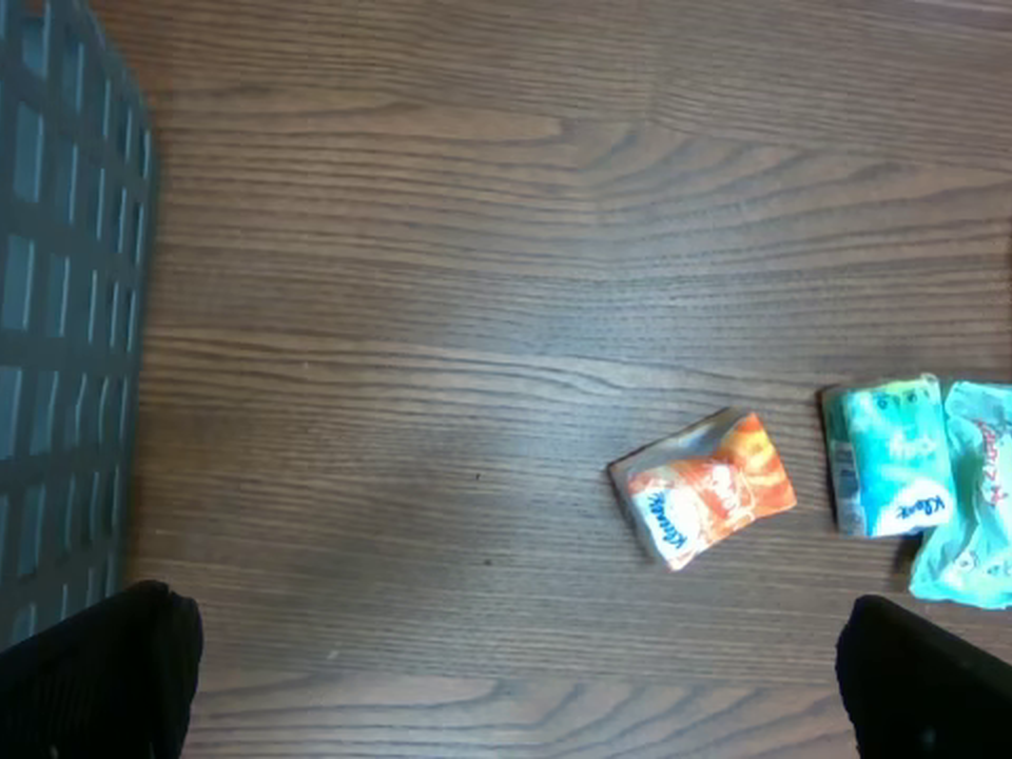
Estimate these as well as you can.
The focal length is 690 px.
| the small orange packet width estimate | 0.053 m |
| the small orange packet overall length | 0.076 m |
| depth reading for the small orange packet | 0.316 m |
